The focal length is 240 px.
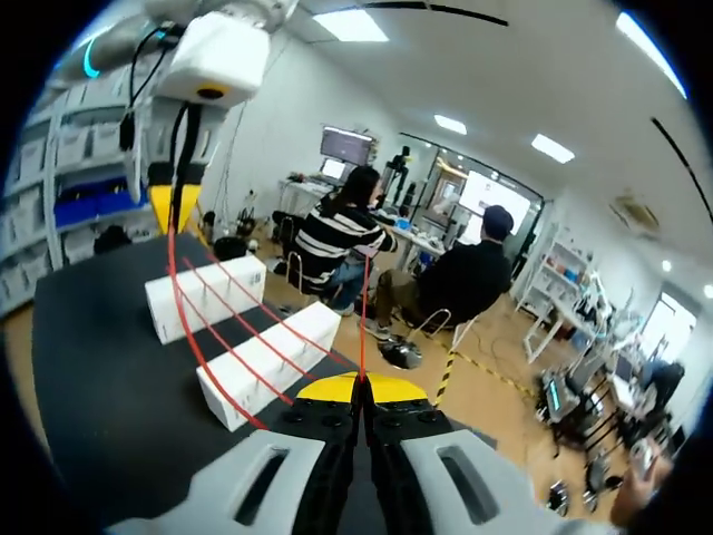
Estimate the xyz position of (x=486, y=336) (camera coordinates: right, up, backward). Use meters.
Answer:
(1.449, -0.737, -2.411)

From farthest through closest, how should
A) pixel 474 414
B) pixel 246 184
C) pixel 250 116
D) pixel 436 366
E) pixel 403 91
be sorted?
pixel 403 91 > pixel 246 184 > pixel 250 116 > pixel 436 366 > pixel 474 414

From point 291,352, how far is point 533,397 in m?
2.467

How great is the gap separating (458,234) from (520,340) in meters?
1.856

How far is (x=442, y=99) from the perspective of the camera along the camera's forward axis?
2760 mm

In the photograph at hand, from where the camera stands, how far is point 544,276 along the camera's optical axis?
132.67 inches

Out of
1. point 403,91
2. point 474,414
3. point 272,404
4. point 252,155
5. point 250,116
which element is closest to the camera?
point 272,404

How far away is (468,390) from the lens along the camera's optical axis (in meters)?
1.550

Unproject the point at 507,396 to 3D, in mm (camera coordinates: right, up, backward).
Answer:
(1284, -1091, -1579)

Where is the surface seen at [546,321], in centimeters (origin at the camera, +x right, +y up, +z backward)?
(335.6, -88.5, -325.1)

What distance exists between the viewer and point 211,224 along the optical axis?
6.072 ft

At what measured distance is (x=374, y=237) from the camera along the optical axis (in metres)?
1.296

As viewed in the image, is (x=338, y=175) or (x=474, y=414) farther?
(x=338, y=175)

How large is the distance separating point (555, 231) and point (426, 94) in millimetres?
3278

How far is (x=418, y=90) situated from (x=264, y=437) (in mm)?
4098

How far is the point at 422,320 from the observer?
4.634 feet

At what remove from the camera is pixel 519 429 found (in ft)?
4.088

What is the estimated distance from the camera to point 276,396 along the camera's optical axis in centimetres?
35.1

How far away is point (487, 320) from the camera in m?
2.773

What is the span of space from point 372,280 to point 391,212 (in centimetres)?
69.2

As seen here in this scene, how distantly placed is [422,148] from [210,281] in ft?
19.701

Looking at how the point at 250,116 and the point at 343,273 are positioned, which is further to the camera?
the point at 250,116
